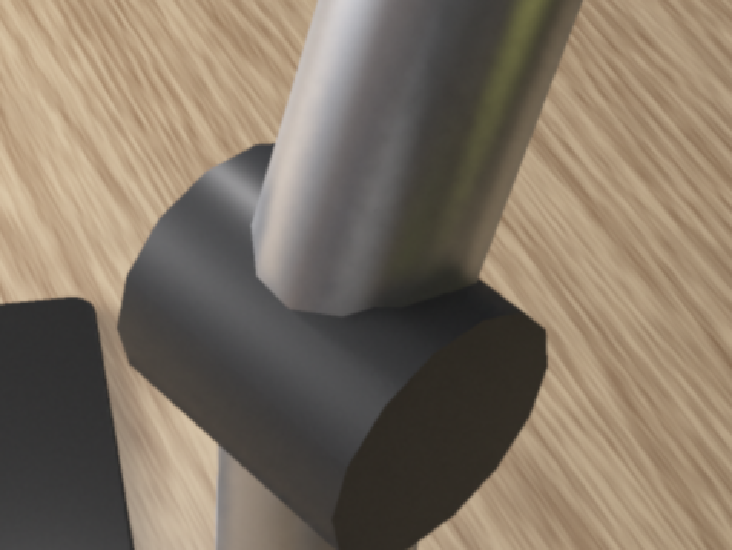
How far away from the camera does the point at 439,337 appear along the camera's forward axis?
51.2cm

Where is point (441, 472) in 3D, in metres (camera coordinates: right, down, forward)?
(0.022, 0.058, 0.554)

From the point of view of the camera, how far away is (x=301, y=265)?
0.519 m

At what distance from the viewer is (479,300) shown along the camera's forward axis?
529 mm

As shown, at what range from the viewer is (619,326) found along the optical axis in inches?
33.76

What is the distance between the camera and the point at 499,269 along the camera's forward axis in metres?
0.879

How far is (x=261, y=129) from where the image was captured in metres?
0.939

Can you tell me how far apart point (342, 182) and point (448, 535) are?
29.5 cm

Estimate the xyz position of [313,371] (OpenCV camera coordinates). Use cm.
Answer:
(-1.4, 2.6, 51.7)

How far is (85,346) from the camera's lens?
32.03 inches

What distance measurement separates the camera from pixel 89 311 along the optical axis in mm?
829

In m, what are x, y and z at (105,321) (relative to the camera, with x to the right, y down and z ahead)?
(-0.116, 0.021, 0.836)

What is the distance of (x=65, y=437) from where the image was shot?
77.6 cm
